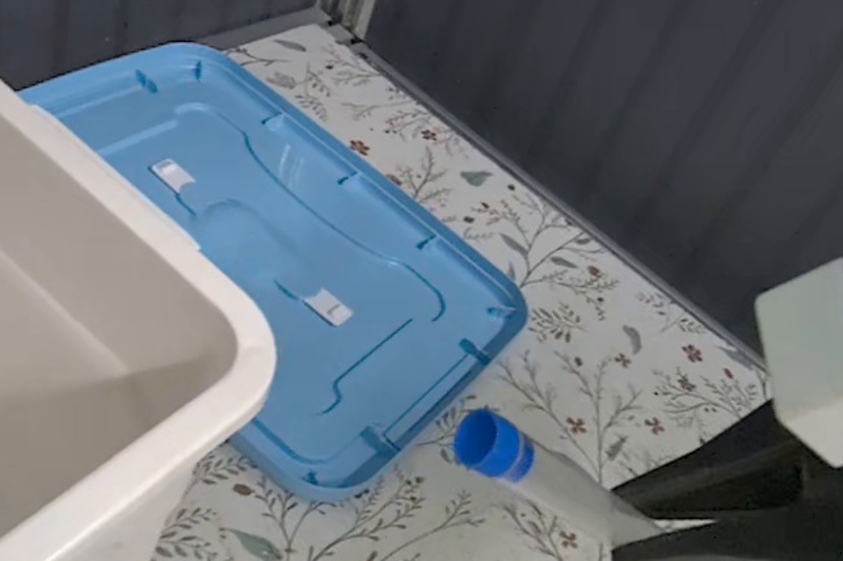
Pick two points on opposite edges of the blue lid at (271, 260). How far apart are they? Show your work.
Real size ≈ 33.6 cm
Opposite edges: (80, 69), (433, 422)
Apparent size = √((433 − 80)² + (422 − 69)²) = 499 px
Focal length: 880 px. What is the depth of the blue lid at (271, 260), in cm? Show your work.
Distance from the camera = focal length × real size ÷ apparent size = 880 × 33.6 ÷ 499 = 59.3 cm
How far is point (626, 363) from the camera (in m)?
0.622
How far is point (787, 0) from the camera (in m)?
0.628
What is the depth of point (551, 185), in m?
0.812
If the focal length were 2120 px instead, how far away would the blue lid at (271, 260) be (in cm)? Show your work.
Distance from the camera = focal length × real size ÷ apparent size = 2120 × 33.6 ÷ 499 = 142.7 cm
